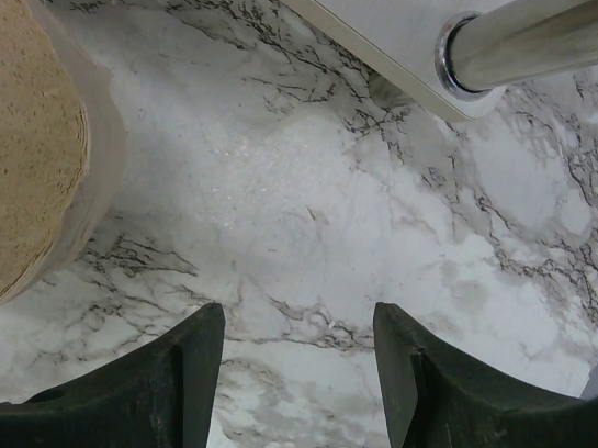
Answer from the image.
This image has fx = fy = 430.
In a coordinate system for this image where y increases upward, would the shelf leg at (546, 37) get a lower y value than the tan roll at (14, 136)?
no
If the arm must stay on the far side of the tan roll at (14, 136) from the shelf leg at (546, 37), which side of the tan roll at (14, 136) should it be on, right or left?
left
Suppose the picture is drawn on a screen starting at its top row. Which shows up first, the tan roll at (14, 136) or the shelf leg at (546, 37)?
the shelf leg
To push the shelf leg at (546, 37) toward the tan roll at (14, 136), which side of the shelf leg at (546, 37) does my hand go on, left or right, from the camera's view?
right
